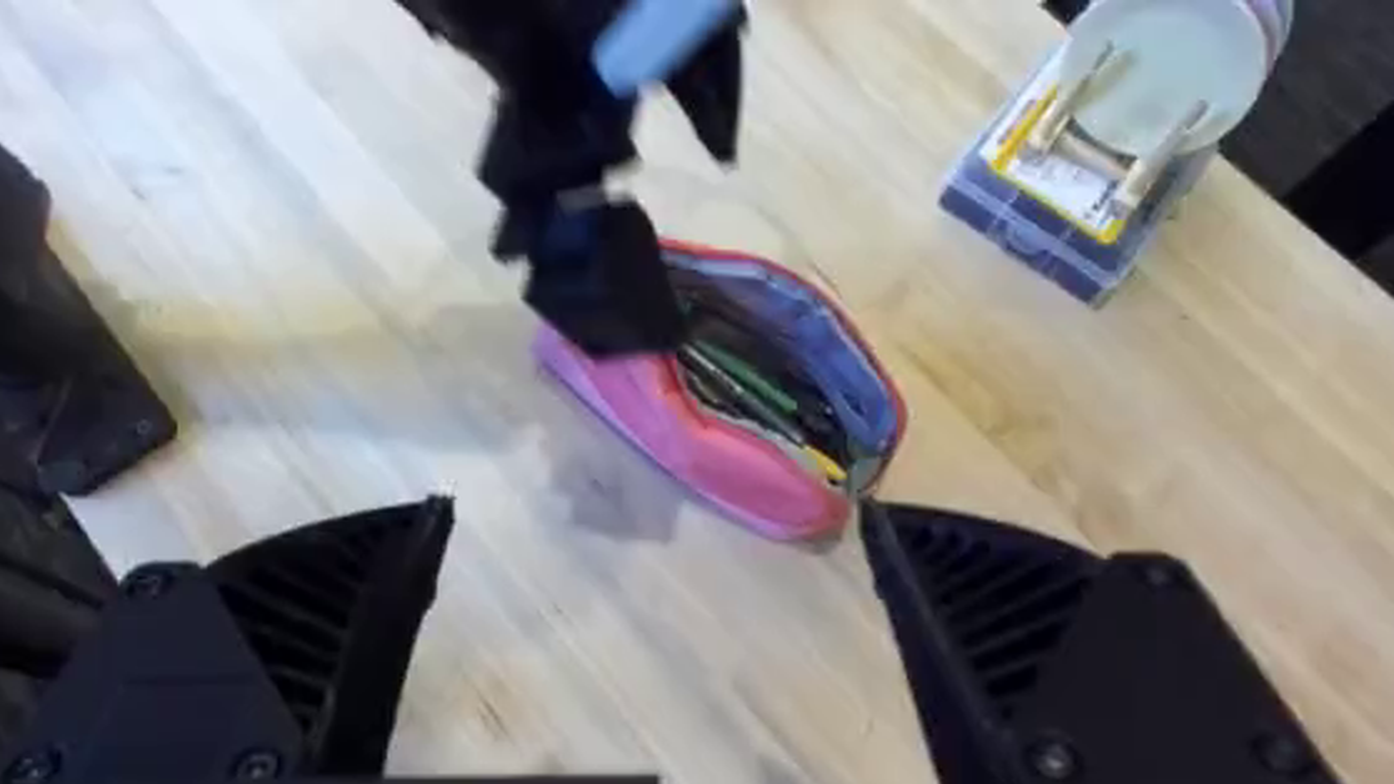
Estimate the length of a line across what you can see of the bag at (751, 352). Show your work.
Physical size ~ 13.0 cm
Edges: (661, 466), (808, 282)
Apparent size = sqrt((808 - 661)**2 + (466 - 282)**2) = 236 px
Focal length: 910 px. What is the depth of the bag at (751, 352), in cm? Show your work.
Distance from the camera = focal length * physical size / apparent size = 910 * 13.0 / 236 = 50.1 cm
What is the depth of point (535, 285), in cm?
32.8
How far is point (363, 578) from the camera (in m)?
0.153
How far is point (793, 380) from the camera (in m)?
0.541
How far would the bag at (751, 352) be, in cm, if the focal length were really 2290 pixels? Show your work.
Distance from the camera = focal length * physical size / apparent size = 2290 * 13.0 / 236 = 126.1 cm
